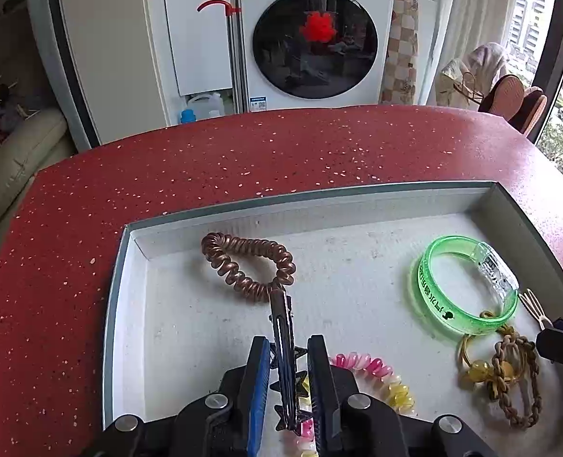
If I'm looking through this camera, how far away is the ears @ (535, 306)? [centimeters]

About 15.6 cm

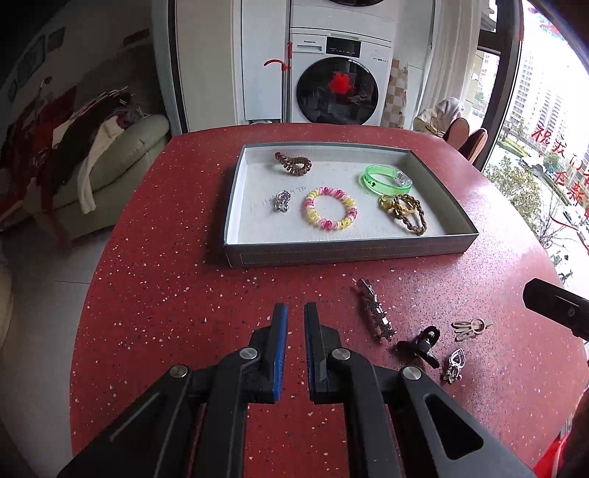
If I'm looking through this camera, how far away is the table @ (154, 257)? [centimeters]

About 22.5 cm

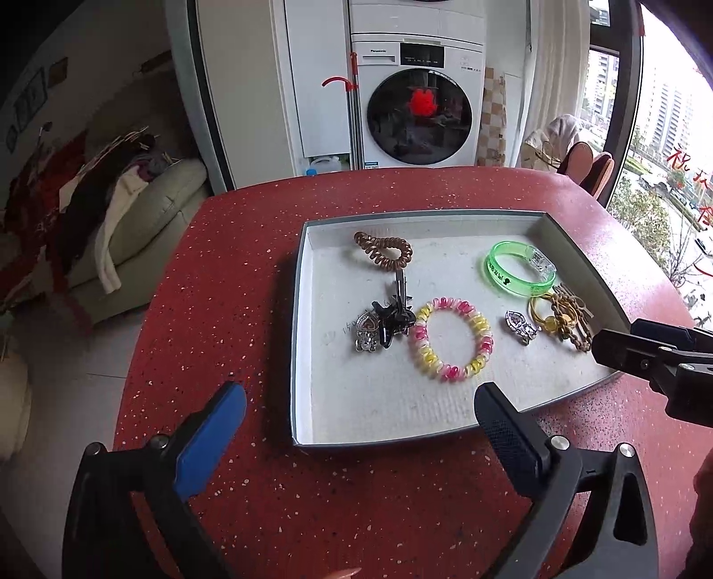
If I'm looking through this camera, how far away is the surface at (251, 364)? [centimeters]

About 20.6 cm

